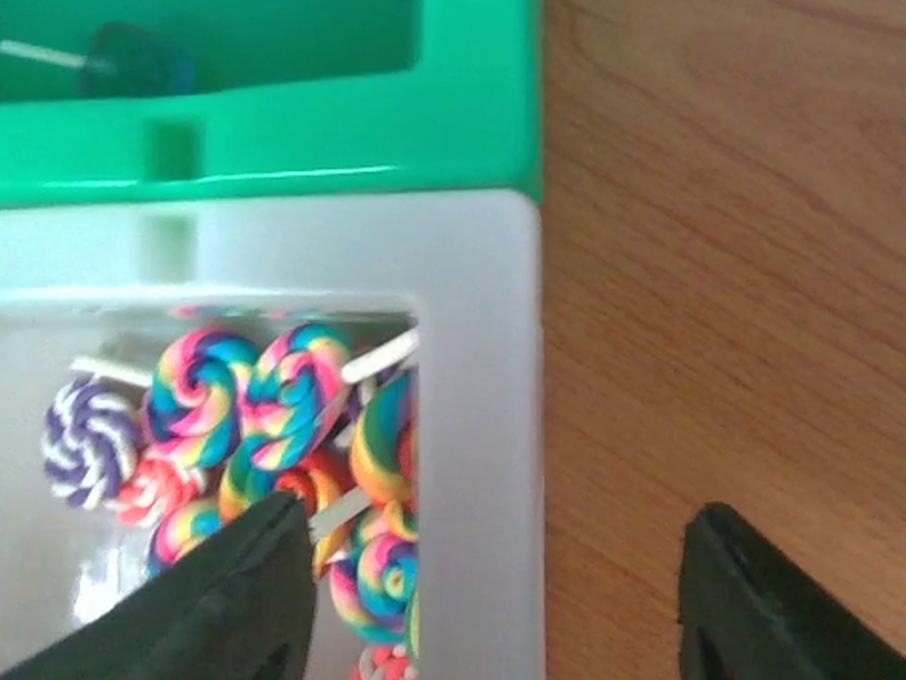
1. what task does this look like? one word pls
Sorting
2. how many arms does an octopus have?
An octopus has eight arms.
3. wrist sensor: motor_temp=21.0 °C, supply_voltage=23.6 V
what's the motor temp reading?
The motor temperature reads 21.0 °C.
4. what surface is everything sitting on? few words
brown wood-grain tabletop
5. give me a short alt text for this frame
Gripper over bins of swirly lollipops
6. What's the depth to the green bin at pixel x=267, y=126? Give it in inches. Just the number.
2.8
7. What's the left-right separation from the fingertips to the green bin at pixel x=267, y=126? Give it in inches.
0.9 left
8. For this image, determine the depth of the white bin at pixel x=476, y=260. Give it in inches. Just the number.
2.6
